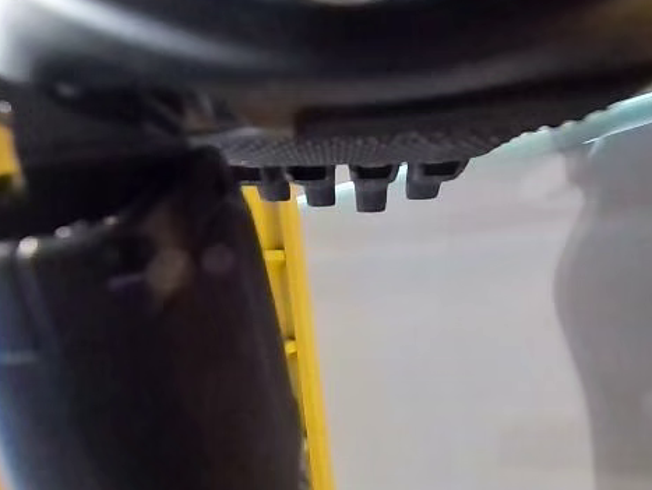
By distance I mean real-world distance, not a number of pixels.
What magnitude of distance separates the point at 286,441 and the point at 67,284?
0.142 ft

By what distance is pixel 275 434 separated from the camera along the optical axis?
0.068 meters

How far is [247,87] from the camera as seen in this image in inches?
2.50

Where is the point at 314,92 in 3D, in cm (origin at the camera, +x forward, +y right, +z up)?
(6.6, -0.2, 2.4)

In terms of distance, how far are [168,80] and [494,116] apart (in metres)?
0.049

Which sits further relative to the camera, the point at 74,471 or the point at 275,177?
the point at 275,177

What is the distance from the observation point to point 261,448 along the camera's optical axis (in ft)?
0.214

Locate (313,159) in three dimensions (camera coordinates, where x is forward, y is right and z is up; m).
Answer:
(0.093, -0.003, 0.019)

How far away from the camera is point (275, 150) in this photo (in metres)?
0.081

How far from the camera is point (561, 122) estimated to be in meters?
0.075

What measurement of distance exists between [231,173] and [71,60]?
24 millimetres

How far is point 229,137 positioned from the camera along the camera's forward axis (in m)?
0.071

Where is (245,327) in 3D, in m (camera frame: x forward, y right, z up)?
(0.063, -0.012, -0.012)

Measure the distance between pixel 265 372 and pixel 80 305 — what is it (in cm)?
2.9

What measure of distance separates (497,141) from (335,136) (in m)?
0.034

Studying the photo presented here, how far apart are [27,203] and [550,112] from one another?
0.073 meters

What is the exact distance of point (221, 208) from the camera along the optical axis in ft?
0.195

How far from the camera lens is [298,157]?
0.297ft

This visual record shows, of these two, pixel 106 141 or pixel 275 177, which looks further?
pixel 275 177

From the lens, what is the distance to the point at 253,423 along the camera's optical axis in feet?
0.211
